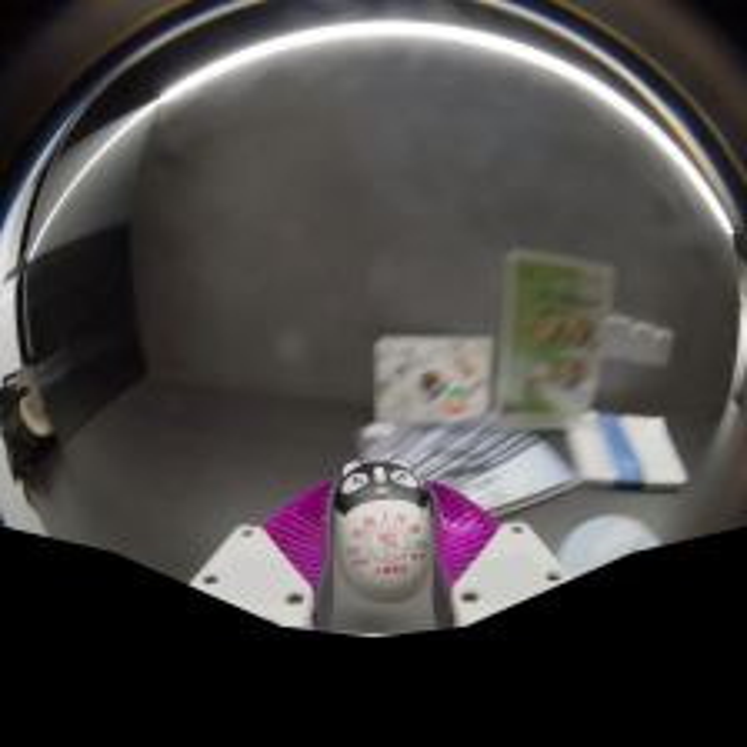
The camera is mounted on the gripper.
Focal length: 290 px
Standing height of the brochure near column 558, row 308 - 31.3 centimeters.
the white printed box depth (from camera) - 51.9 centimeters.
